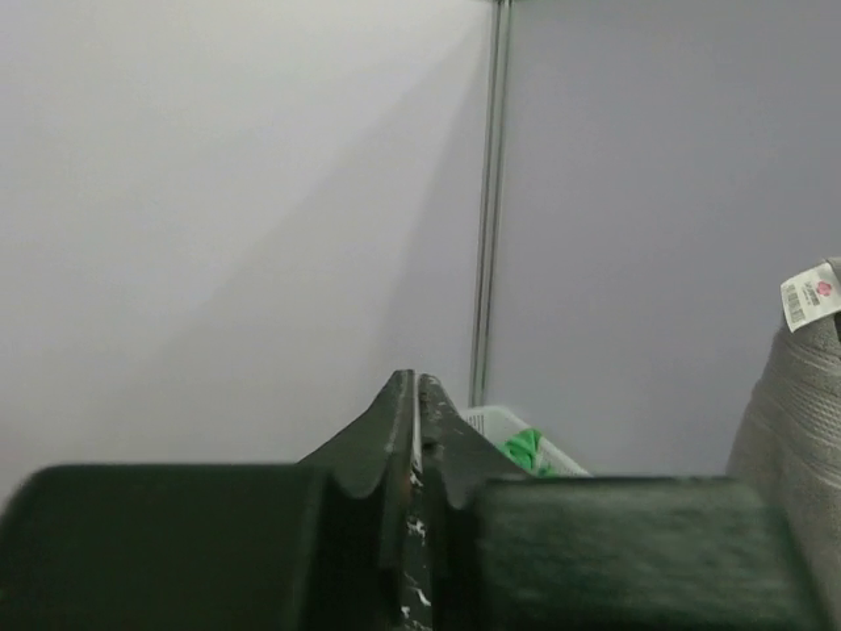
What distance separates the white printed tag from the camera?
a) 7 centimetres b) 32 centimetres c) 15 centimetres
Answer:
b) 32 centimetres
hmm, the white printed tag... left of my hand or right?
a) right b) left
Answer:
a) right
